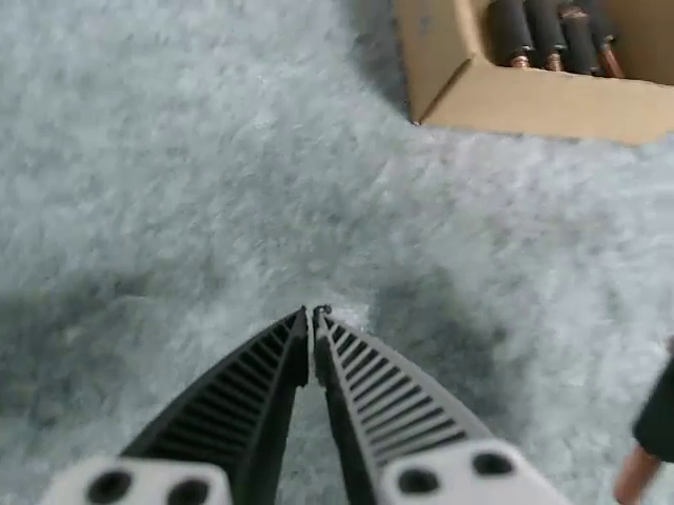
Q1. Under 340 millimeters from the camera, the surface at x=115, y=222? Yes or no?
A1. Yes.

Q2. Under 400 millimeters from the camera, the surface at x=524, y=97? Yes or no?
A2. Yes.

Q3. Under 30 millimeters from the camera, the surface at x=439, y=471? Yes or no?
A3. No.

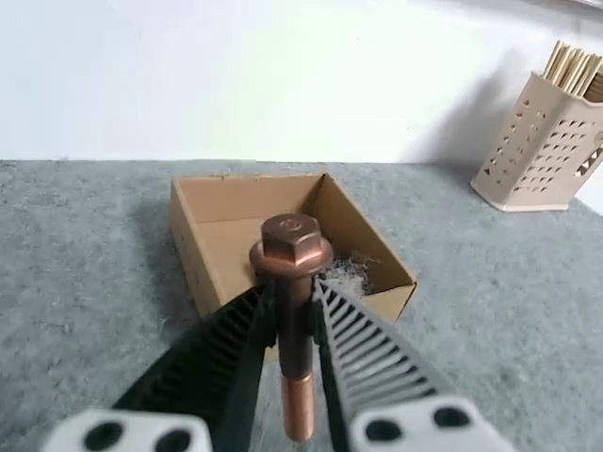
Q4. Under 100 millimeters from the camera, the surface at x=87, y=308? Yes or no?
A4. No.

Q5. Under 700 millimeters from the camera, the surface at x=183, y=298? Yes or no?
A5. Yes.

Q6. Under 230 millimeters from the camera, the surface at x=150, y=56? Yes or no?
A6. No.

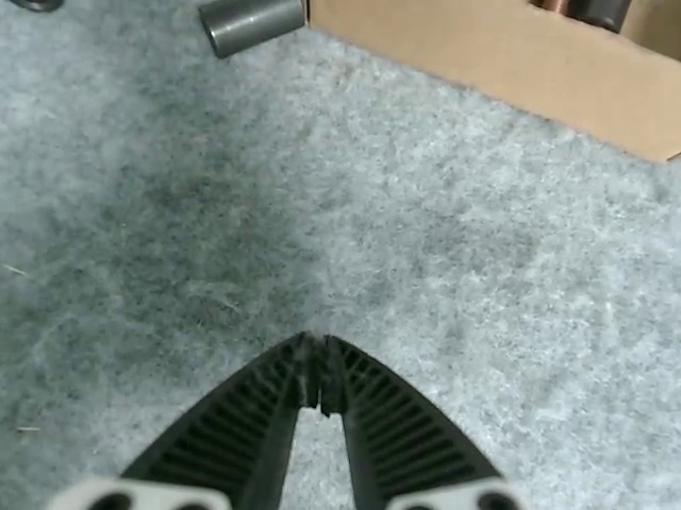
Q7. Under 400 millimeters from the camera, the surface at x=268, y=190? Yes or no?
A7. Yes.

Q8. Under 80 millimeters from the camera, the surface at x=458, y=262? Yes or no?
A8. No.

Q9. Under 320 millimeters from the camera, the surface at x=43, y=489? Yes or no?
A9. Yes.

